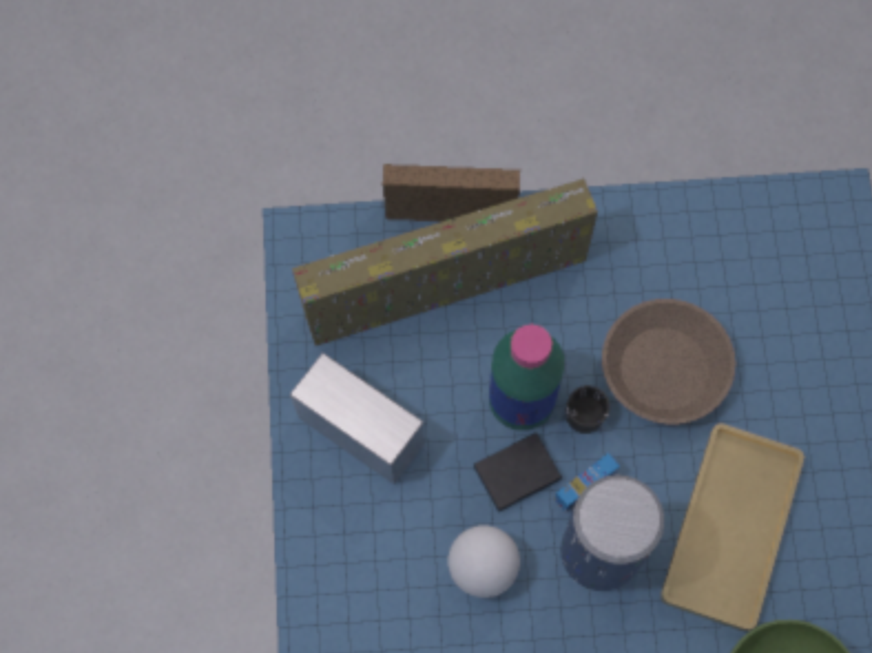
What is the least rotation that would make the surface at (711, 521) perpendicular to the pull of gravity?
0 degrees
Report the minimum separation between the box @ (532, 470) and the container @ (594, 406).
3 cm
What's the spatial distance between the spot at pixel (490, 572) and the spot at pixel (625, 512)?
12 cm
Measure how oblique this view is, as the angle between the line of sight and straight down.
22 degrees
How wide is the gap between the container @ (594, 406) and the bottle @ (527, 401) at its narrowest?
1 cm
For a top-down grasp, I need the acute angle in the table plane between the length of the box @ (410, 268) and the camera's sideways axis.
19 degrees
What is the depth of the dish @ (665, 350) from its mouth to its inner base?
2 cm
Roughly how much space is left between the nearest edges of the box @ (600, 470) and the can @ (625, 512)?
1 cm
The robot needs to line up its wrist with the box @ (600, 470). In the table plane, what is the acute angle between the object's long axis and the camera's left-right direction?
37 degrees
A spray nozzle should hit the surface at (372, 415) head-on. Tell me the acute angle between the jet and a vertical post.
0 degrees
